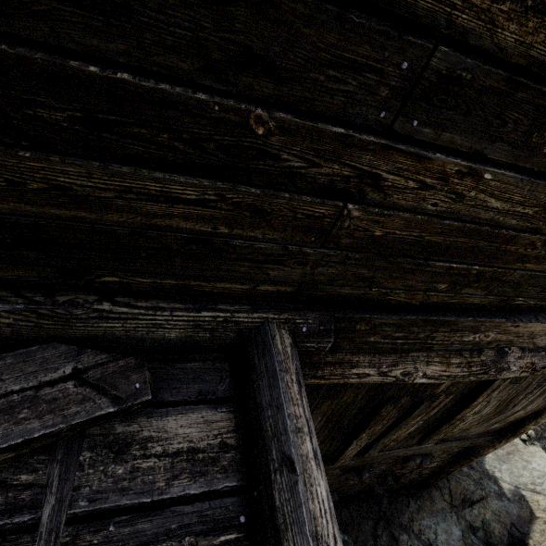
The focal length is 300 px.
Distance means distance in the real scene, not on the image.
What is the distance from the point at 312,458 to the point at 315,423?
1877mm

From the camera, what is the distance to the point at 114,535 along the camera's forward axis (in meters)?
1.20

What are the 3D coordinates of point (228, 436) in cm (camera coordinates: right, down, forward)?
(-24, 86, 155)

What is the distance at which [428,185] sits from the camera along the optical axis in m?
1.35

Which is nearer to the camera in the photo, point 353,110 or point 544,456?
point 353,110

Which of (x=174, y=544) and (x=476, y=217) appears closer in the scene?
(x=174, y=544)

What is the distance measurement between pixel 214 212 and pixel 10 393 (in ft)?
3.72

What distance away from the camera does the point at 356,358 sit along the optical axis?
2.39 metres

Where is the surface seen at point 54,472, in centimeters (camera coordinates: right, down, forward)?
(-94, 86, 125)

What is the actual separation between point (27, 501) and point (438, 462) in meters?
6.74

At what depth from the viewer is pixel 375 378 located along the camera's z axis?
250 cm

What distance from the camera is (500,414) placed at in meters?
4.05

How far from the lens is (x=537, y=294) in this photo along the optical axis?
7.86 ft

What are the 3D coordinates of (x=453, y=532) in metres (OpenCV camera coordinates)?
(3.90, 5.62, 6.42)

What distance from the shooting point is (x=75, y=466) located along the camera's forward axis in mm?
1292

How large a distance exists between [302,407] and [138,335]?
3.18ft

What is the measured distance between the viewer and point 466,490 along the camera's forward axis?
7.05 m

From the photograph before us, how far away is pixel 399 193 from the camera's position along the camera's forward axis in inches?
53.5

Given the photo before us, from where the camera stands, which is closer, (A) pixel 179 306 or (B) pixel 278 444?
(B) pixel 278 444

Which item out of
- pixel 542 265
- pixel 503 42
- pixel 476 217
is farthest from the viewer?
pixel 542 265

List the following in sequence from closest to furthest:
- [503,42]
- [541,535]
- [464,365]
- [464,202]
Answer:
1. [503,42]
2. [464,202]
3. [464,365]
4. [541,535]

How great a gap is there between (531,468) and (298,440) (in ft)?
34.6

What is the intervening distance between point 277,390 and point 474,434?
4993mm
